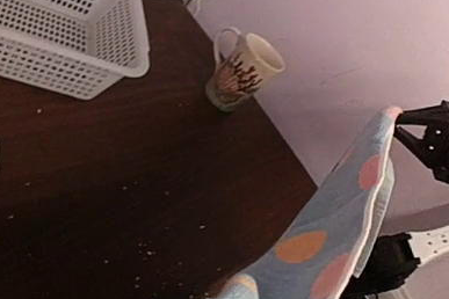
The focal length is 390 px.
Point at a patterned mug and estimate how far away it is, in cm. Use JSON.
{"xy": [253, 62], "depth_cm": 66.6}
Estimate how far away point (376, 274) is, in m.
0.58
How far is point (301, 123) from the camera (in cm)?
85.1
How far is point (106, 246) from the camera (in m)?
0.43
